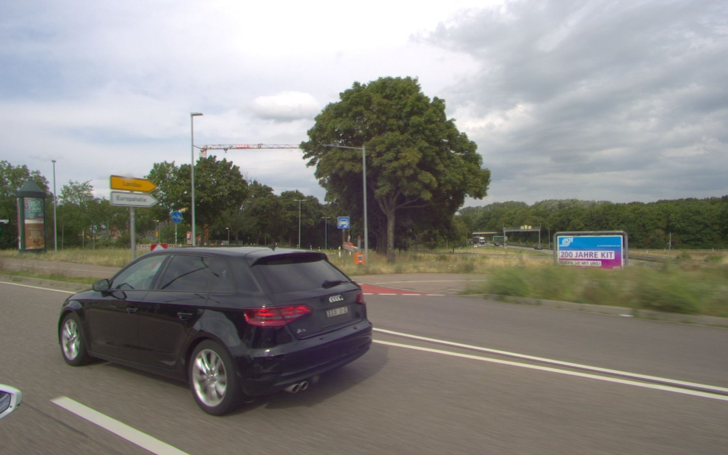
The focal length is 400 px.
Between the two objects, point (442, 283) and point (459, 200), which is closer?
point (442, 283)

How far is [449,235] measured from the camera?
3568 centimetres

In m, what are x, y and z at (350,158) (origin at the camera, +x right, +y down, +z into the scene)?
(-0.81, -4.07, 24.61)

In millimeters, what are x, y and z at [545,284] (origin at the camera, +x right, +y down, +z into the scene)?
(4593, 1381, 9964)

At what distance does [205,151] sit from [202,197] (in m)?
24.1

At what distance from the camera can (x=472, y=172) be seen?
2551cm

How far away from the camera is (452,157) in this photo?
2511 cm

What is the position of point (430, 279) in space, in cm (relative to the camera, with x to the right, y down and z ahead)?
(261, 196, 1556)

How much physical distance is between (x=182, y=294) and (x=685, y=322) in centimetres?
862

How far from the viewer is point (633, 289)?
8610 mm

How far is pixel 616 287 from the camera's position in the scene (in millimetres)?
8859

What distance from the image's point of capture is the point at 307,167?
101ft

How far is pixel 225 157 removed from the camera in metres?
61.6

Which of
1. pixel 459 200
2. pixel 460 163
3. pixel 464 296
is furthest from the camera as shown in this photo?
pixel 459 200

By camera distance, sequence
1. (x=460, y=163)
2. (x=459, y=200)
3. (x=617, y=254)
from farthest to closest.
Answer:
1. (x=617, y=254)
2. (x=459, y=200)
3. (x=460, y=163)

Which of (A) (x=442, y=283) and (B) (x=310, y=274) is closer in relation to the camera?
(B) (x=310, y=274)

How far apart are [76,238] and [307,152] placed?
1698 inches

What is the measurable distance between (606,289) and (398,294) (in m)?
5.44

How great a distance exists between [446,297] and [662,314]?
16.3 ft

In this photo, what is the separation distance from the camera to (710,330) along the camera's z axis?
22.2 feet

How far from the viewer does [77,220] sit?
53231mm

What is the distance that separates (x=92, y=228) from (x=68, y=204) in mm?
3993
